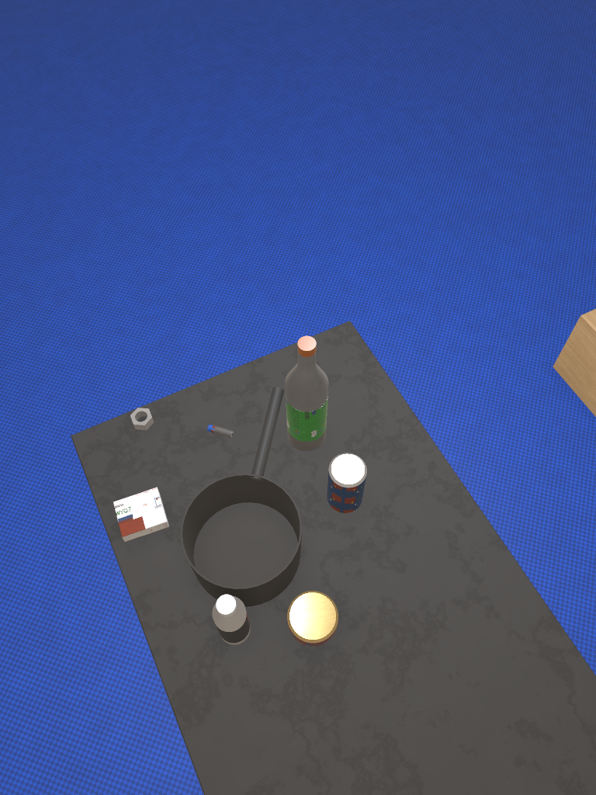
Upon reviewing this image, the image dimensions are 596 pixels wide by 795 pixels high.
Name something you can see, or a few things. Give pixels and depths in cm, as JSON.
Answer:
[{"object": "can", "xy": [346, 482], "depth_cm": 115.5}, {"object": "box", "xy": [140, 514], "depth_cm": 123.0}]

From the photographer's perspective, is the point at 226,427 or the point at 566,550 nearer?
the point at 226,427

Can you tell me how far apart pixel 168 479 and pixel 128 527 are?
0.403ft

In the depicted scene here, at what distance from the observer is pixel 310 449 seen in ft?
4.336

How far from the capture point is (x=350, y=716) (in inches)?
42.31

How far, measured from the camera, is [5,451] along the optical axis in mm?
2147

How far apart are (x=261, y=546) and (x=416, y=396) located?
3.774ft

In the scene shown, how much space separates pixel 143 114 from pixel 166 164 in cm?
36.6

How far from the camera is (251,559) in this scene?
3.961ft

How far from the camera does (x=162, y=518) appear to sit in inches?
48.27

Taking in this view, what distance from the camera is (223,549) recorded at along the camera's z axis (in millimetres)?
1217

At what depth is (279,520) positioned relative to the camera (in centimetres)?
124.5

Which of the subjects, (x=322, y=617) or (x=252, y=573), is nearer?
(x=322, y=617)

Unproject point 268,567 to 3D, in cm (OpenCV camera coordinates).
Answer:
(-5.3, 30.0, 119.9)

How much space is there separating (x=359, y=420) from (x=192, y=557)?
1.391ft

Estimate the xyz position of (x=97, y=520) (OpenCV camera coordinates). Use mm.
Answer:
(-596, 366, 2021)

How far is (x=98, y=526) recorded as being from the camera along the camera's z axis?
2.011 meters

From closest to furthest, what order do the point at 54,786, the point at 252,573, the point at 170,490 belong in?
the point at 252,573 → the point at 170,490 → the point at 54,786
